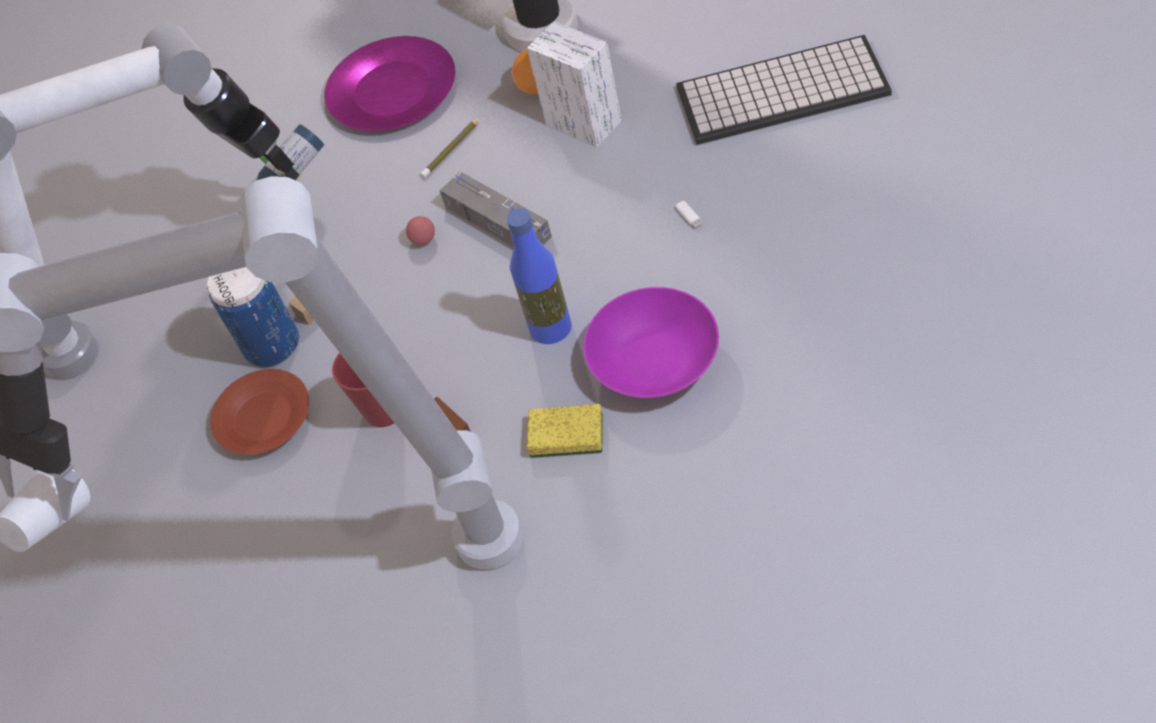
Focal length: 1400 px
Kindly provide the distance between the spot at (116, 313) and the jar at (254, 316). No need to be exact. Answer: 0.3 m.
the sponge at (564, 430) vs the pen at (449, 148), which is further away Answer: The pen.
What's the range from the camera to the spot at (627, 327)? No need to be exact. Answer: 1.9 m.
Measure the pen at (449, 148) to the sponge at (564, 430), straight line. No need to be exact. Answer: 0.6 m.
I'd like the distance from the camera to the jar at (254, 316). No need to be exact. Answer: 1.9 m.
Tell which is farther away: the spot at (252, 478) or the spot at (294, 226). Answer: The spot at (252, 478).
